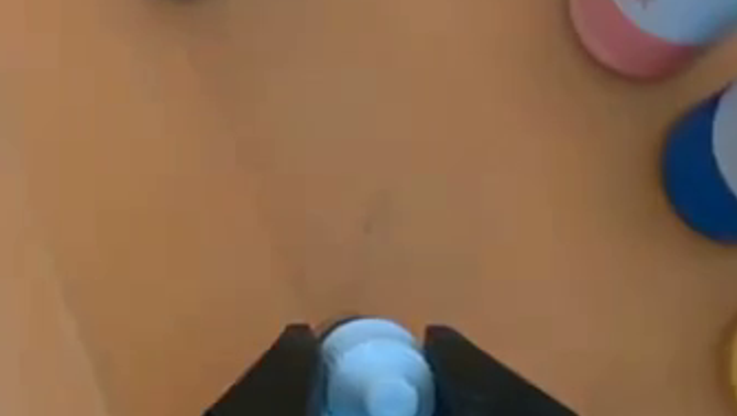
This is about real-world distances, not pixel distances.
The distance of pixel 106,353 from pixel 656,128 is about 5in.
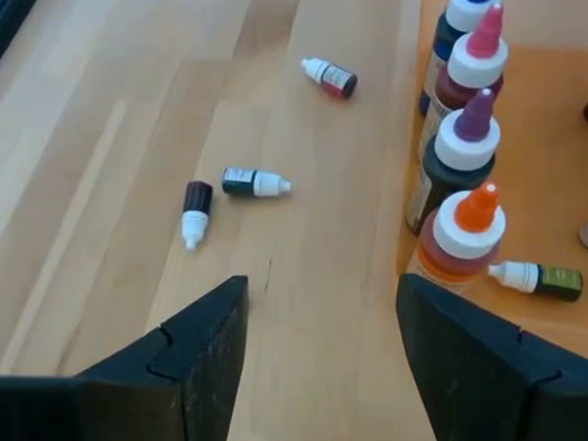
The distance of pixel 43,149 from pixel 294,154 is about 8in.
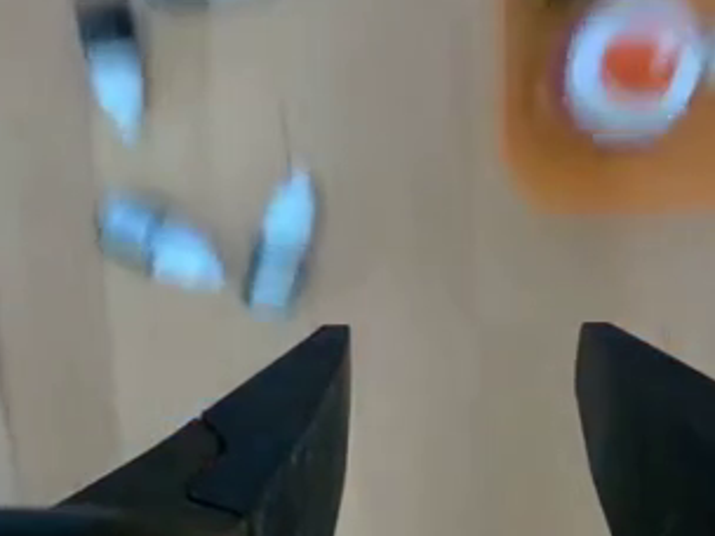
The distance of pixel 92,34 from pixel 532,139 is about 6in.
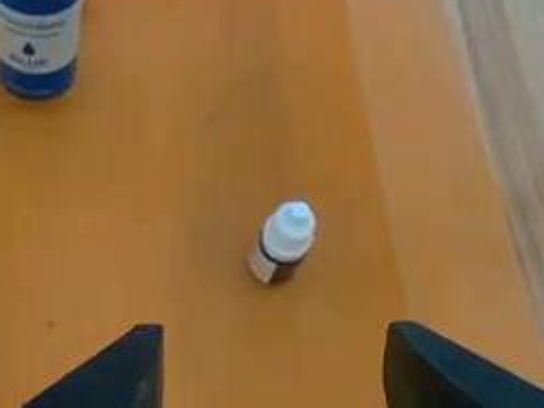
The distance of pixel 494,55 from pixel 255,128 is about 5in.
